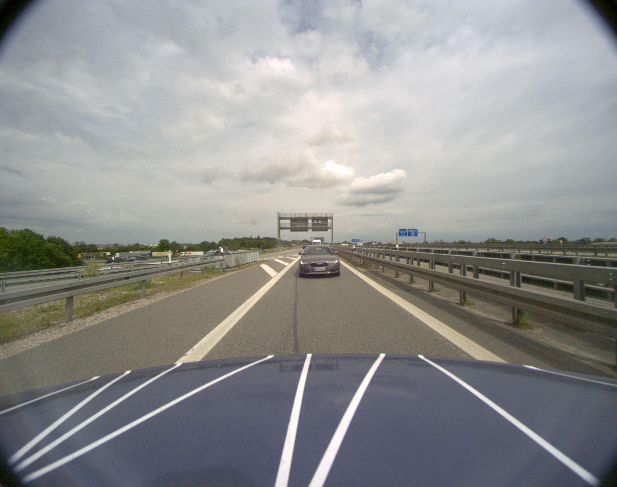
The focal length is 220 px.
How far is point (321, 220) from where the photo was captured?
208ft

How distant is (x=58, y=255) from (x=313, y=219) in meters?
84.8

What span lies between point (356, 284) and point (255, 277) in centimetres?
498

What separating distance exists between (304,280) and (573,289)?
783 centimetres

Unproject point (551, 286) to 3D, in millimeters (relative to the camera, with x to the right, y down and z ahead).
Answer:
(3302, 552, 2955)

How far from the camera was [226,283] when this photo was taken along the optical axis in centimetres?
945

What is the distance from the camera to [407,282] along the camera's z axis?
29.4 feet

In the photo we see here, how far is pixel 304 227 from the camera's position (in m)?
62.9

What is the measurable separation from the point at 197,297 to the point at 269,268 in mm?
7530

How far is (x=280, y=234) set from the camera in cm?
6305

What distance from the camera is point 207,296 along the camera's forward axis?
23.0 feet

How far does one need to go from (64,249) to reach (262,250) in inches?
3481

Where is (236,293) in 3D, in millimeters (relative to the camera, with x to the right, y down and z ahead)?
(-2549, 1633, 7518)

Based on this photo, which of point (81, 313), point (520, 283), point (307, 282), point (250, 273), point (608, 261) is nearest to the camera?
point (520, 283)

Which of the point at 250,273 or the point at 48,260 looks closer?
the point at 250,273

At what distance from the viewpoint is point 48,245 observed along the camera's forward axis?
68.6m

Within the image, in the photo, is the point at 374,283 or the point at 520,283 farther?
the point at 374,283

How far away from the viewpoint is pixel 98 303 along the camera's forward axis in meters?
7.21

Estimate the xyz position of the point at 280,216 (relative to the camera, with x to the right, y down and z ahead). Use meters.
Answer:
(-8.56, -8.42, 62.78)

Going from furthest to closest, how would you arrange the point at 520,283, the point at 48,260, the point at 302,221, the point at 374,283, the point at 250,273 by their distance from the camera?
the point at 48,260 → the point at 302,221 → the point at 250,273 → the point at 374,283 → the point at 520,283

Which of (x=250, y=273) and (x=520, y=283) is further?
(x=250, y=273)

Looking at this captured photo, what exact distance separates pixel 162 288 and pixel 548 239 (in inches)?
2728

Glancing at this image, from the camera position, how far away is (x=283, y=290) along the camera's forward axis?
25.4ft
